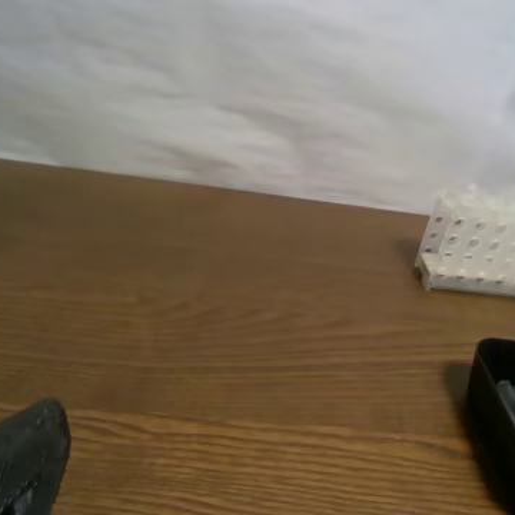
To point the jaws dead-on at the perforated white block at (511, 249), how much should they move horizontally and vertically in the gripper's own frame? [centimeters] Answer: 21.4 right / 12.6 down
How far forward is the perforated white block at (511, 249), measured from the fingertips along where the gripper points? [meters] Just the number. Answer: 0.362
